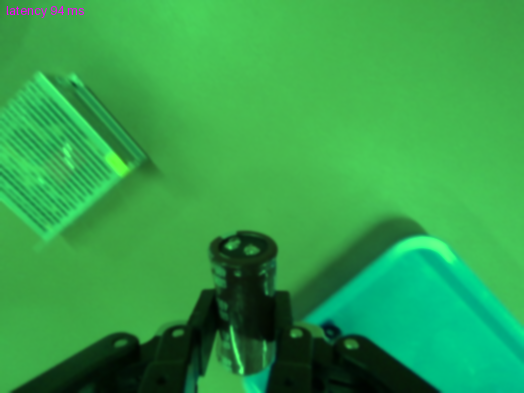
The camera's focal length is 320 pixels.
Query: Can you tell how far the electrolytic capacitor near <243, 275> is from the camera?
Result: 5.0 inches
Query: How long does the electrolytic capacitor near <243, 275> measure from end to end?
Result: 2.7 inches
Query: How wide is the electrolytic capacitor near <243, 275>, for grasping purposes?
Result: 1.0 inches
